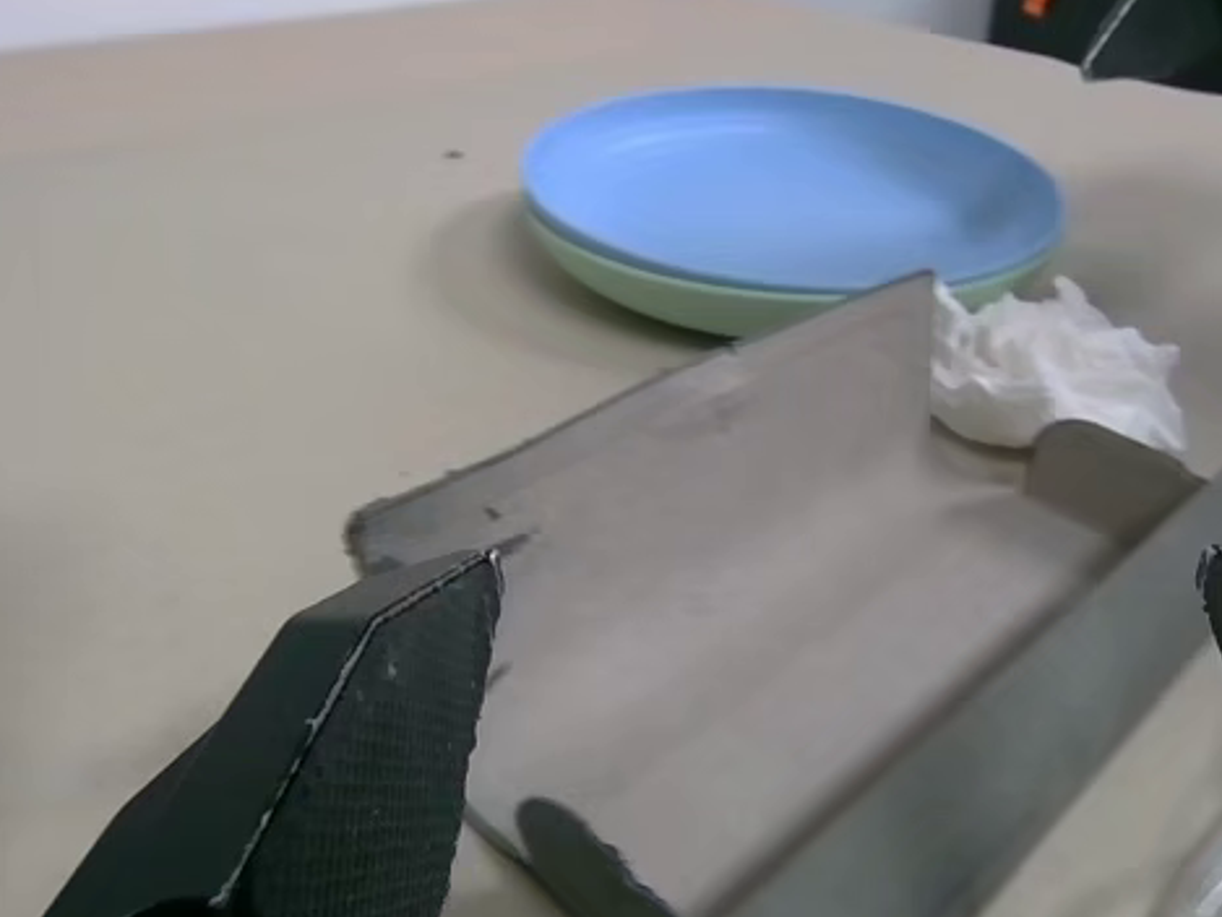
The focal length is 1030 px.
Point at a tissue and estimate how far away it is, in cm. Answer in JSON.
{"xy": [1014, 363], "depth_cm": 27.2}
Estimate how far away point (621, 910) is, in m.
0.13
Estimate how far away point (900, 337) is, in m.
0.24
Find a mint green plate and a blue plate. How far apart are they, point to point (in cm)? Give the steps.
Mint green plate: pixel (707, 308), depth ≈ 31.2 cm
Blue plate: pixel (863, 199), depth ≈ 41.9 cm
Difference in the image plane ≈ 8.7 cm
Depth difference = 41.9 − 31.2 = 10.7 cm
Distance = √(difference in the image plane² + depth difference²) = √(8.7² + 10.7²) = 13.8 cm
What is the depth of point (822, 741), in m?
0.19
